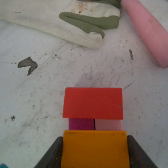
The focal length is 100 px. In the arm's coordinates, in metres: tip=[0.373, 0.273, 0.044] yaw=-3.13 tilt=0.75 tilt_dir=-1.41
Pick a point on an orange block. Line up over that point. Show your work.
Orange block: pixel (95, 151)
Spot straight below the gripper: (93, 140)
Offset right in the image ~ 0.003 m
Offset up in the image ~ -0.005 m
Image right, in the arm's axes = (cos(yaw), sin(yaw)) = (cos(-3.13), sin(-3.13)) = (-1.000, -0.012)
Image up, in the arm's axes = (-sin(yaw), cos(yaw)) = (0.012, -1.000)
Move = offset right * image right + offset up * image up = 0.003 * (-1.000, -0.012) + (-0.005) * (0.012, -1.000) = (-0.003, 0.005) m
Goal = tip + move = (0.373, 0.273) + (-0.003, 0.005) = (0.370, 0.278) m
Length of the move = sqrt((-0.003)**2 + 0.005**2) = 0.006 m
Already lined up (within 0.02 m)? 0.006 < 0.02, so yes
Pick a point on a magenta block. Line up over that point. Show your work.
Magenta block: pixel (81, 124)
Spot straight below the gripper: (93, 140)
Offset right in the image ~ -0.014 m
Offset up in the image ~ 0.013 m
Image right, in the arm's axes = (cos(yaw), sin(yaw)) = (cos(-3.13), sin(-3.13)) = (-1.000, -0.012)
Image up, in the arm's axes = (-sin(yaw), cos(yaw)) = (0.012, -1.000)
Move = offset right * image right + offset up * image up = -0.014 * (-1.000, -0.012) + 0.013 * (0.012, -1.000) = (0.014, -0.013) m
Goal = tip + move = (0.373, 0.273) + (0.014, -0.013) = (0.387, 0.260) m
Length of the move = sqrt(0.014**2 + (-0.013)**2) = 0.019 m
Already lined up (within 0.02 m)? 0.019 < 0.02, so yes
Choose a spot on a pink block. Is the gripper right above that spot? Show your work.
Pink block: pixel (108, 124)
Spot straight below the gripper: (93, 140)
Offset right in the image ~ 0.015 m
Offset up in the image ~ 0.013 m
Image right, in the arm's axes = (cos(yaw), sin(yaw)) = (cos(-3.13), sin(-3.13)) = (-1.000, -0.012)
Image up, in the arm's axes = (-sin(yaw), cos(yaw)) = (0.012, -1.000)
Move = offset right * image right + offset up * image up = 0.015 * (-1.000, -0.012) + 0.013 * (0.012, -1.000) = (-0.015, -0.013) m
Goal = tip + move = (0.373, 0.273) + (-0.015, -0.013) = (0.358, 0.260) m
Length of the move = sqrt((-0.015)**2 + (-0.013)**2) = 0.01985 m
Lined up (within 0.02 m)? 0.01985 < 0.02, so yes
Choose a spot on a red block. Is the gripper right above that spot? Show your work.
Red block: pixel (93, 103)
Spot straight below the gripper: (93, 140)
Offset right in the image ~ 0.000 m
Offset up in the image ~ 0.034 m
Image right, in the arm's axes = (cos(yaw), sin(yaw)) = (cos(-3.13), sin(-3.13)) = (-1.000, -0.012)
Image up, in the arm's axes = (-sin(yaw), cos(yaw)) = (0.012, -1.000)
Move = offset right * image right + offset up * image up = 0.000 * (-1.000, -0.012) + 0.034 * (0.012, -1.000) = (0.000, -0.034) m
Goal = tip + move = (0.373, 0.273) + (0.000, -0.034) = (0.373, 0.239) m
Length of the move = sqrt(0.000**2 + (-0.034)**2) = 0.034 m
Lined up (within 0.02 m)? 0.034 >= 0.02, so no
